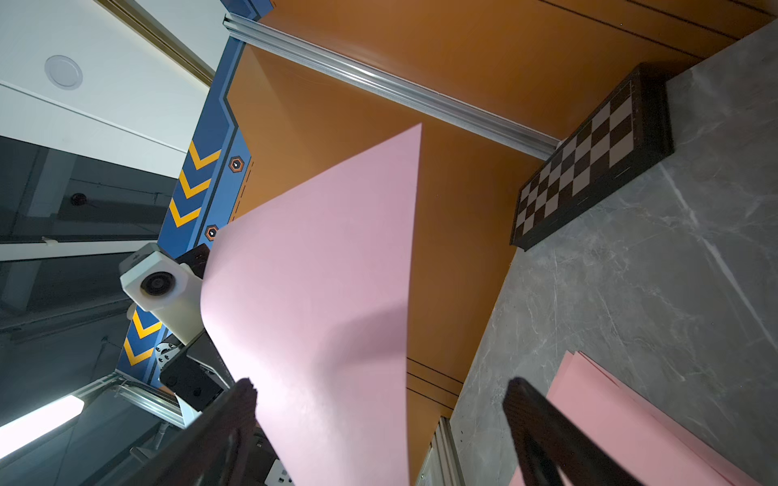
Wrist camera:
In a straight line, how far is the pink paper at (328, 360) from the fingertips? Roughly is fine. Approximately 3 centimeters.
